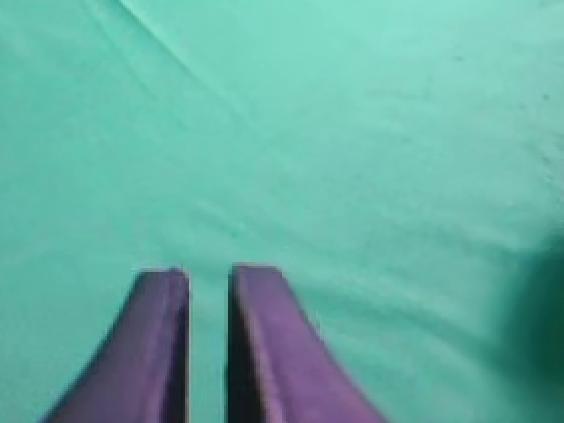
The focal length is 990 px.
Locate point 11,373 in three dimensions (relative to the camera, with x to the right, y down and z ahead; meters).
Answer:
(-0.116, 0.069, 0.429)

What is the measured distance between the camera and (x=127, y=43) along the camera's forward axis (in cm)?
58.3

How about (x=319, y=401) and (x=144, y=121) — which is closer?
(x=319, y=401)

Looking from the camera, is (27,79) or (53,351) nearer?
(53,351)

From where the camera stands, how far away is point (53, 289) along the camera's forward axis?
460 millimetres

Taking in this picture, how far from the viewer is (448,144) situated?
21.06 inches

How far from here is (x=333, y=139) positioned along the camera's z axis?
53.4cm

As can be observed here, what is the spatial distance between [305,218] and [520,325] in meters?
0.109

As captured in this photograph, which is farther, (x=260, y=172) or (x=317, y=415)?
(x=260, y=172)

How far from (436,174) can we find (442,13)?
141mm

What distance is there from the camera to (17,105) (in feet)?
1.778

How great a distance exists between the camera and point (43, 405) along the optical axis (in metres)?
0.420

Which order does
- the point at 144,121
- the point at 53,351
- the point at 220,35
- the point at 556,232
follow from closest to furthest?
the point at 53,351 → the point at 556,232 → the point at 144,121 → the point at 220,35

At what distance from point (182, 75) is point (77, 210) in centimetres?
11.5

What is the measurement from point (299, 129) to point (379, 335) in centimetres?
13.4

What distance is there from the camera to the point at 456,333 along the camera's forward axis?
455 mm

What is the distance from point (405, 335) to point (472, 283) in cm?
4.5

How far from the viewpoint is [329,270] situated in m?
0.474

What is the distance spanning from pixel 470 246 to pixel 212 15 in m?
0.223

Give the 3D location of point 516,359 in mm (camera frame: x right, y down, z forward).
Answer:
(99, 62, 448)

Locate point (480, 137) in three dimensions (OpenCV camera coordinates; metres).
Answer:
(0.105, -0.040, 0.539)

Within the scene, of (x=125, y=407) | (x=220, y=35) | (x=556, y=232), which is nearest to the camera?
(x=125, y=407)

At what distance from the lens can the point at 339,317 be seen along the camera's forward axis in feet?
1.501
